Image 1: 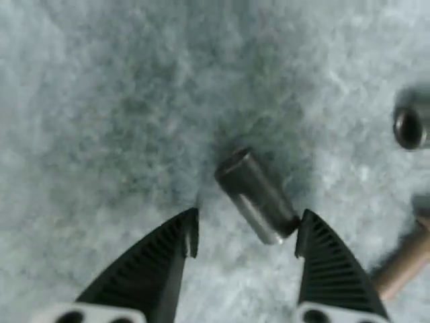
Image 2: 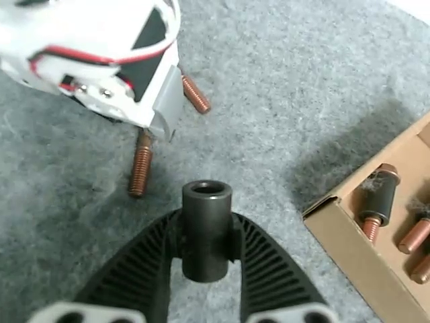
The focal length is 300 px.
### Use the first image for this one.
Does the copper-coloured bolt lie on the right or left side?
right

